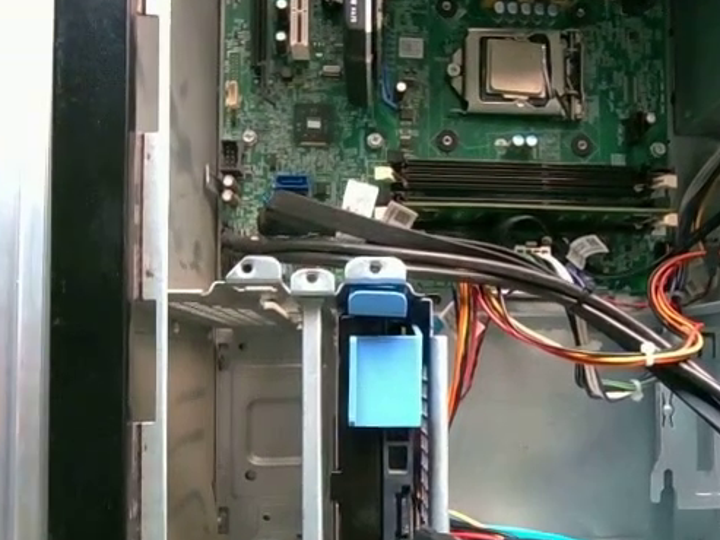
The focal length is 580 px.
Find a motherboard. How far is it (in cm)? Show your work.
Location: (475, 111)
Endpoints: (221, 133), (668, 133)
Span in the image = 668 - 221 = 447 px
Real span: about 24.4 cm
Depth = focal length * real span / span in the image = 580 * 24.4 / 447 = 31.7 cm
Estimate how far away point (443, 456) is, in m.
0.174
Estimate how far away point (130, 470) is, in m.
0.145
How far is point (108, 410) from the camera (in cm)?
14.2
